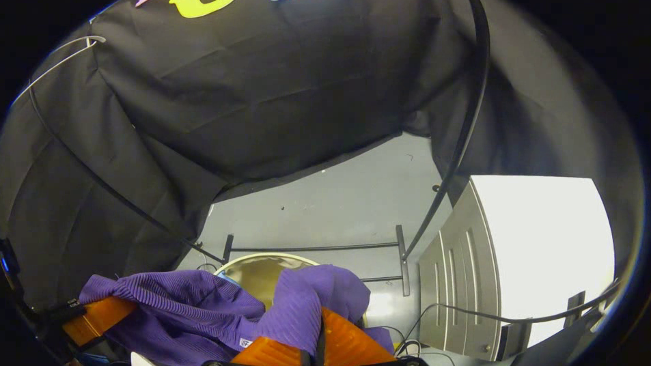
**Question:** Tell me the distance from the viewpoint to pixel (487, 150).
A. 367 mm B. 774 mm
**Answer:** B

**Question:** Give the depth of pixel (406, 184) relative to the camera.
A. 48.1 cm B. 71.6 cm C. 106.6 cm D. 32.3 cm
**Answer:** C

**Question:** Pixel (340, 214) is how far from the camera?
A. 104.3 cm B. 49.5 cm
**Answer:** A

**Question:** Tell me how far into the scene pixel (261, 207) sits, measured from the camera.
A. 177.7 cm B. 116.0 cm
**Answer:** B

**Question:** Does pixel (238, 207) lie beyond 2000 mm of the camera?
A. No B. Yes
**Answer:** A

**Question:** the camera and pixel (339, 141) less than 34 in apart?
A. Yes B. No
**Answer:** B

